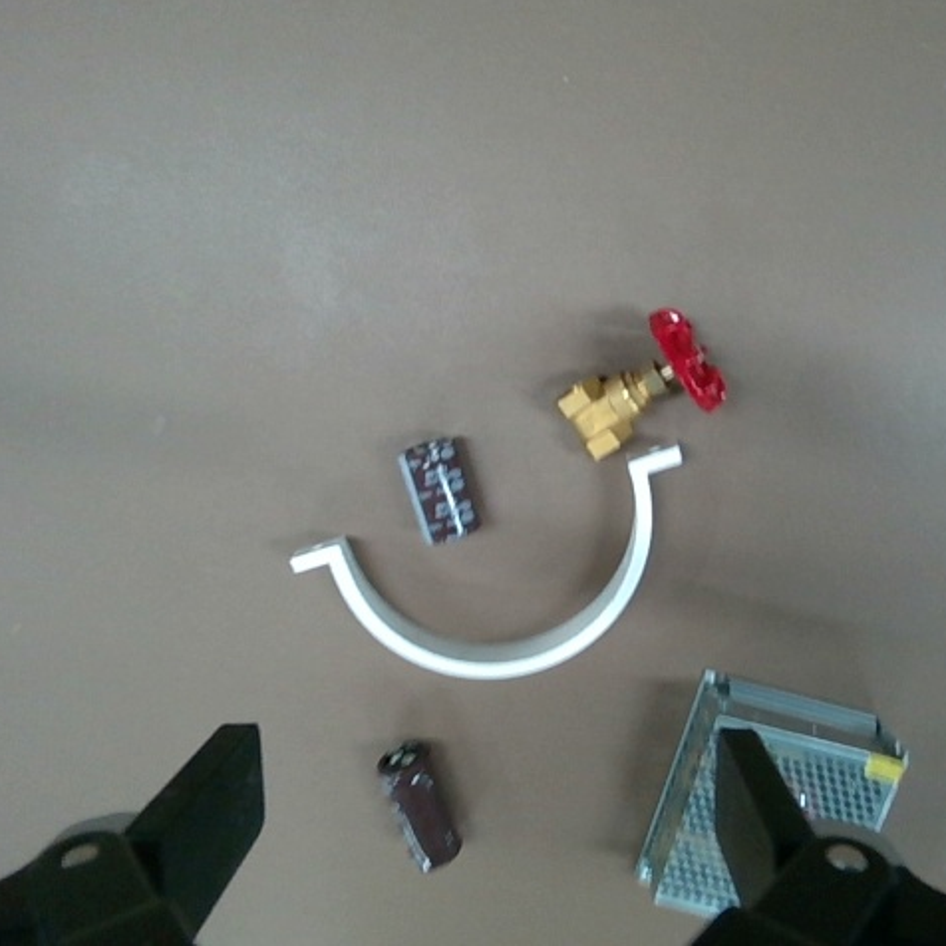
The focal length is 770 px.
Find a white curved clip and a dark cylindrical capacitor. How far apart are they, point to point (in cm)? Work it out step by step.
White curved clip: pixel (462, 658), depth ≈ 39.4 cm
Dark cylindrical capacitor: pixel (408, 778), depth ≈ 40.3 cm
Offset in the image plane ≈ 7.1 cm
Depth offset = 40.3 - 39.4 = 0.9 cm
Total distance = √(offset in the image plane² + depth offset²) = √(7.1² + 0.9²) = 7.2 cm
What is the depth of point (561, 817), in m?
0.433
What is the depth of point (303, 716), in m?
0.423
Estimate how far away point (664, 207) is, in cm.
36.3
